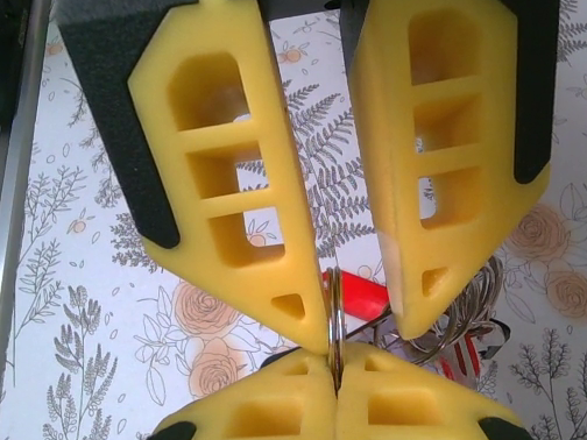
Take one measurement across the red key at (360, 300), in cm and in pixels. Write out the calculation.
True size ≈ 2.1 cm
Edges: (354, 317), (368, 280)
Size in pixels = √((368 - 354)² + (317 - 280)²) = 40 px
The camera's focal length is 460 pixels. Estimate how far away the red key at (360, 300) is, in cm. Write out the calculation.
Depth = focal length × true size / size in pixels = 460 × 2.1 / 40 = 24.1 cm
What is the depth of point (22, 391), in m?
0.238
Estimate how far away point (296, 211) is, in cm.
7.3
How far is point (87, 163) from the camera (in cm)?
30.8
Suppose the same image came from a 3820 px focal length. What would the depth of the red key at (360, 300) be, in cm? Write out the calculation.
Depth = focal length × true size / size in pixels = 3820 × 2.1 / 40 = 200.6 cm
